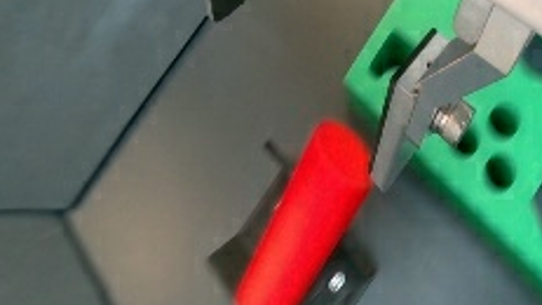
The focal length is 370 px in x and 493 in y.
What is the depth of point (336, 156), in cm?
24.7
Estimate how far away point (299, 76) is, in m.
0.398
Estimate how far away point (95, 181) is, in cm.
44.0
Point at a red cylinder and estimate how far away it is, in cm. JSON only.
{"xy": [332, 181], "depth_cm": 23.8}
